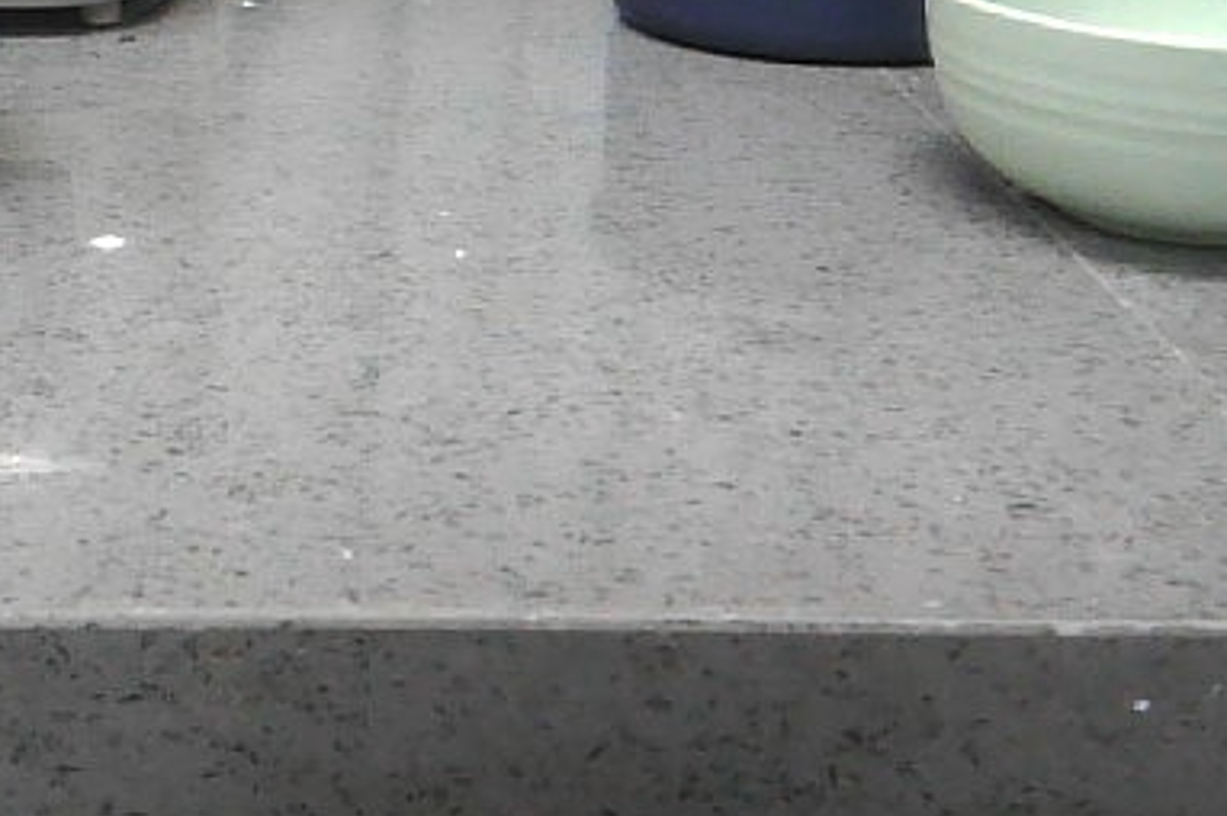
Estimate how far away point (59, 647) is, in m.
0.244
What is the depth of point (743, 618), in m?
0.243
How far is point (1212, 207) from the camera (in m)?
0.358
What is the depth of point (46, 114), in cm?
58.5
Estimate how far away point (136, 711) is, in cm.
24.9
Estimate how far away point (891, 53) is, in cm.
54.2
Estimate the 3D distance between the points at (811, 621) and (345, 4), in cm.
69.8
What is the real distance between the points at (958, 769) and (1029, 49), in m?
0.181
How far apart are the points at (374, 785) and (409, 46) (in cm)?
64.6
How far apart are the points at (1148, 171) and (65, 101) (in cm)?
37.9
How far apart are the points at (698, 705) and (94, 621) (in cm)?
9.5
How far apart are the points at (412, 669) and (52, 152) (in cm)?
39.3
